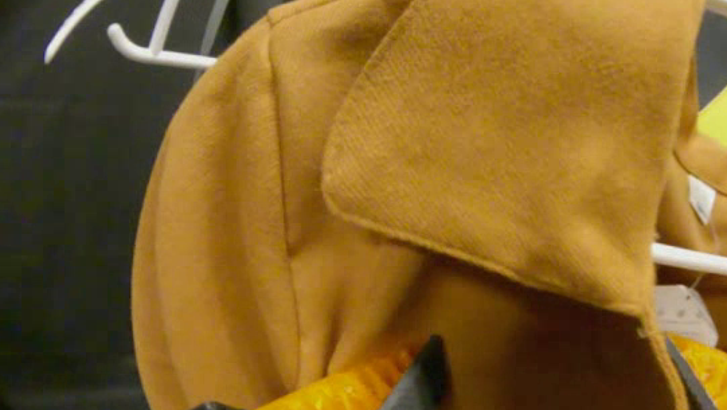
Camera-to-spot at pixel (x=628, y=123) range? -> 7.2 centimeters
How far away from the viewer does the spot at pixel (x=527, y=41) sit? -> 7.9 centimeters
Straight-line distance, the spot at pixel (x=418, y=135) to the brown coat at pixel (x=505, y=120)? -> 2.0 centimeters
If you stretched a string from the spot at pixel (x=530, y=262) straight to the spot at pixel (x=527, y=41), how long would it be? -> 5.3 centimeters
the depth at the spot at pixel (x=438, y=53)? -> 8.9 centimeters
